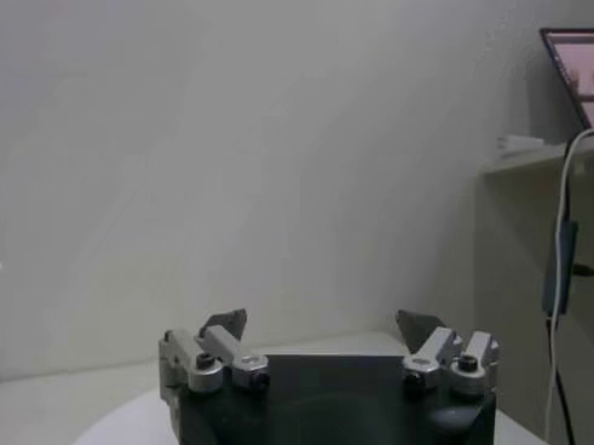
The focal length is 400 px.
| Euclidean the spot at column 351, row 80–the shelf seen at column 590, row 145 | 40.1 centimetres |
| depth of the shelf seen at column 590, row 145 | 56.9 centimetres |
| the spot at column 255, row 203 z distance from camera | 69.8 centimetres |
